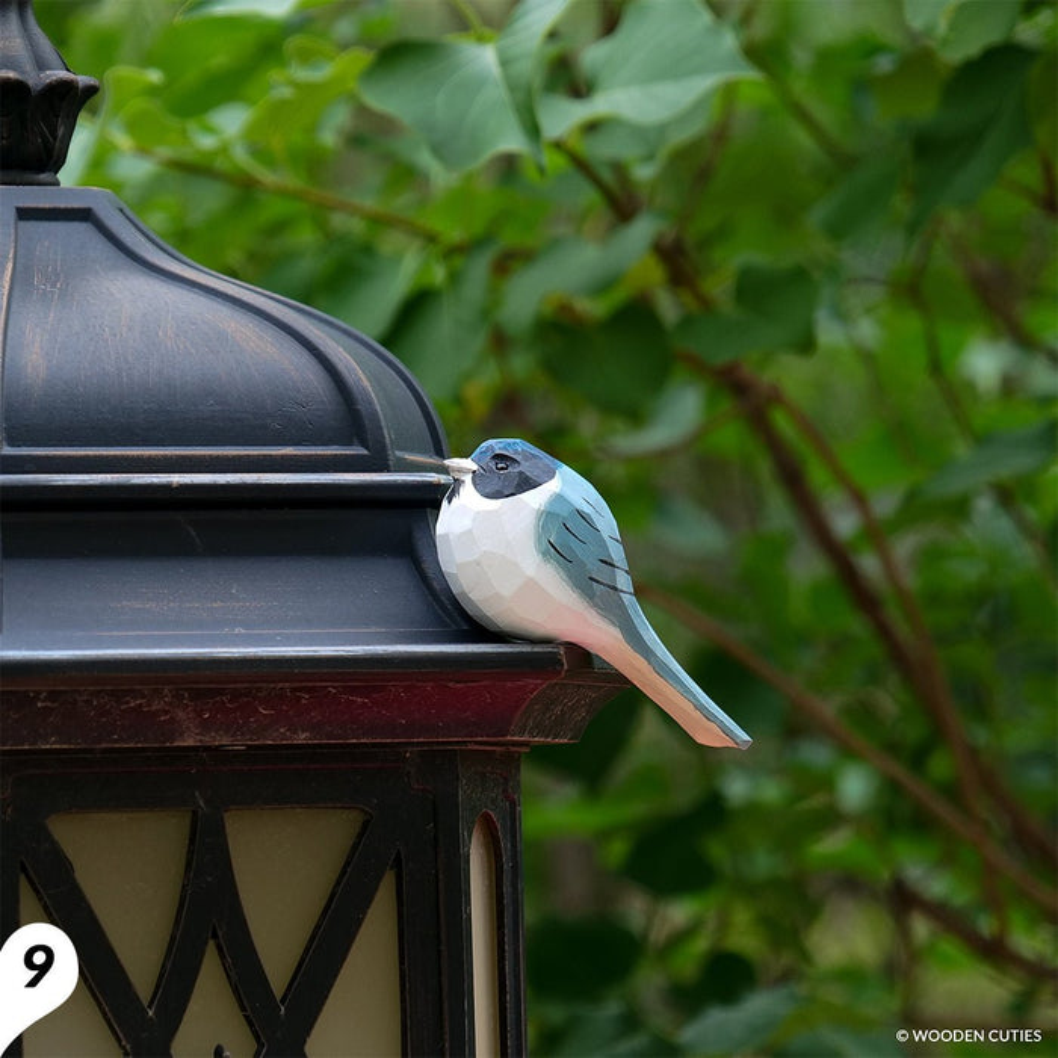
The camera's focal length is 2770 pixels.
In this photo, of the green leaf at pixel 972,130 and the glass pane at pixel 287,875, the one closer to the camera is the glass pane.
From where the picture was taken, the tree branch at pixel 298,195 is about 117 centimetres away.
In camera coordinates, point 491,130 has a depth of 98 centimetres.
